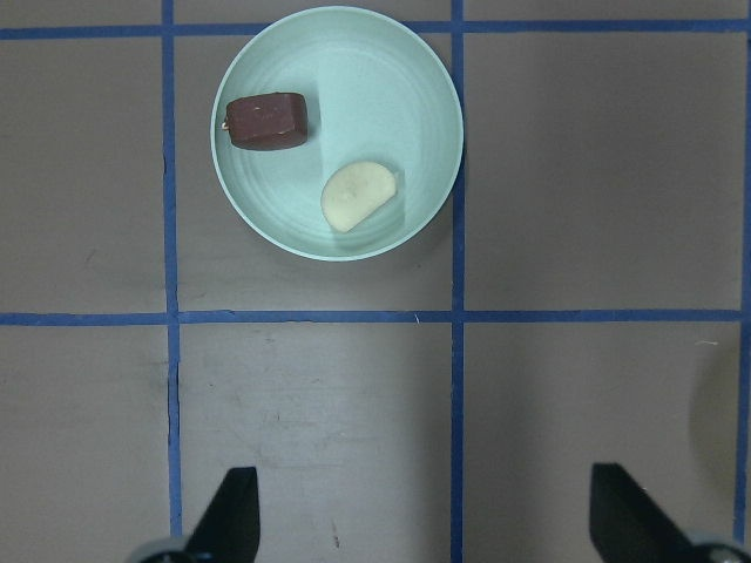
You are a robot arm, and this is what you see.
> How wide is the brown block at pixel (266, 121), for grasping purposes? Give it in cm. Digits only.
4.1
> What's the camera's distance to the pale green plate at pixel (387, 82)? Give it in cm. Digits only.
41.6
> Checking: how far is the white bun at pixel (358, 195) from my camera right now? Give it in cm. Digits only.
42.0
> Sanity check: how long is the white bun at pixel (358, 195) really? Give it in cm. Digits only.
6.0
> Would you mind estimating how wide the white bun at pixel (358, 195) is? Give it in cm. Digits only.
4.2
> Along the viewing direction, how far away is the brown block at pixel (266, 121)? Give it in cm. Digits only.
37.9
